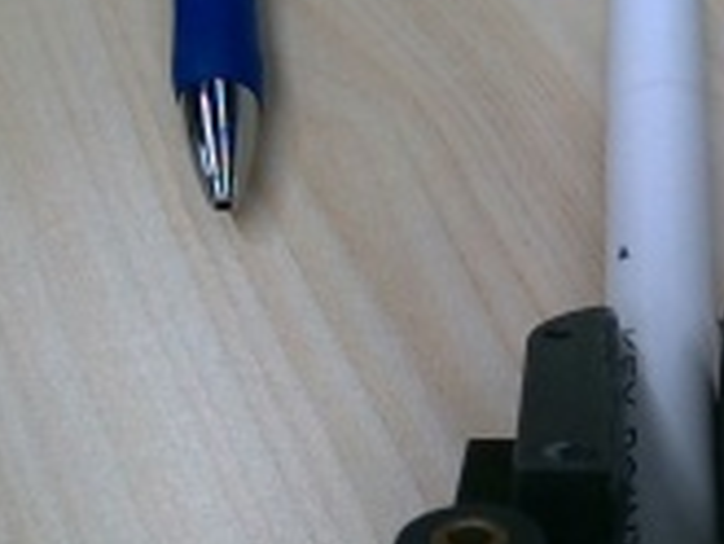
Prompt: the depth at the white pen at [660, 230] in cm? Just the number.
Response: 9.4

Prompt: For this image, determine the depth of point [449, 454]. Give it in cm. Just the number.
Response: 11.4

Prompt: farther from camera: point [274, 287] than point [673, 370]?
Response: Yes

